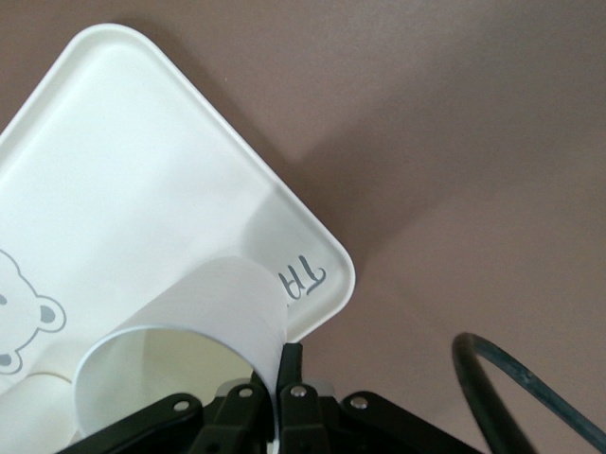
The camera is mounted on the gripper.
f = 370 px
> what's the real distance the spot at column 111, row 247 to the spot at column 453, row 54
9.6 inches.
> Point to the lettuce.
I don't see the lettuce anywhere in the frame.
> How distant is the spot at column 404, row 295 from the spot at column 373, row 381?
3.0 inches.
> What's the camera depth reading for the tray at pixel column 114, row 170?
9.0 inches.
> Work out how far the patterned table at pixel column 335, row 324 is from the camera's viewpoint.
I can't spot any patterned table.
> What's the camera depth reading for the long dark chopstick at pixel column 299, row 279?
I don't see the long dark chopstick anywhere in the frame.
